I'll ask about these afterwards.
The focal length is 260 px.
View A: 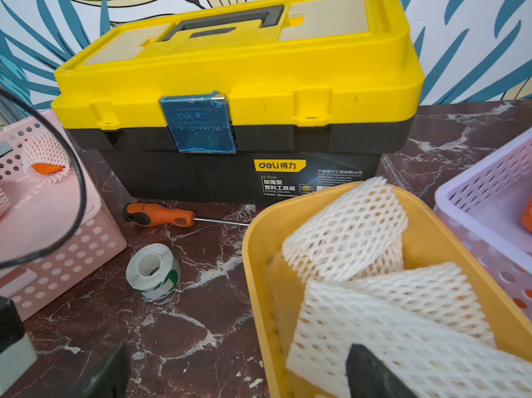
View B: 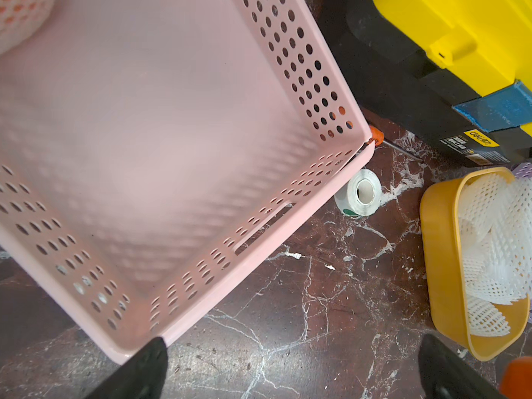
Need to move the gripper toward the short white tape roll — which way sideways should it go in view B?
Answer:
Right
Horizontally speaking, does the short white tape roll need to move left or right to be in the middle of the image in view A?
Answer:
Right
